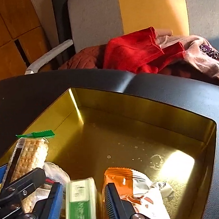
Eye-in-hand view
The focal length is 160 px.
Query: Depth of the orange wrapper located at <135, 196> from the viewer (cm)? Reply in plain English.
Result: The photo places the orange wrapper located at <135, 196> at a depth of 12.7 centimetres.
Query: I'd like the distance from the camera to the spot at pixel <74, 147>. Measure in cm. Reply in plain English.
Result: The spot at pixel <74, 147> has a depth from the camera of 26.7 centimetres.
Query: What's the length of the vector from the orange wrapper located at <135, 196> to the spot at pixel <113, 193> (cm)? Reply in plain English.
Result: The distance of the orange wrapper located at <135, 196> from the spot at pixel <113, 193> is about 4.6 centimetres.
Query: Where along the depth axis is the spot at pixel <113, 193>, counting from the camera (cm)? Reply in plain English.
Result: The distance between the lens and the spot at pixel <113, 193> is 9.4 centimetres.
Query: From the viewpoint of this shot, is the spot at pixel <197, 158> under 41 centimetres away? Answer yes or no.
Result: Yes.
Query: Please give distance of the spot at pixel <197, 158> from the spot at pixel <74, 147>. Measure in cm. Reply in plain English.
Result: Taking depth into account, the spot at pixel <197, 158> and the spot at pixel <74, 147> are 20.7 centimetres apart.
Query: Is the spot at pixel <203, 177> located more distant from the camera compared to the spot at pixel <81, 117>? Answer yes or no.
Result: No.
Query: What's the camera depth reading for the spot at pixel <58, 79> (cm)? Reply in plain English.
Result: The spot at pixel <58, 79> lies at roughly 52.0 centimetres from the camera.
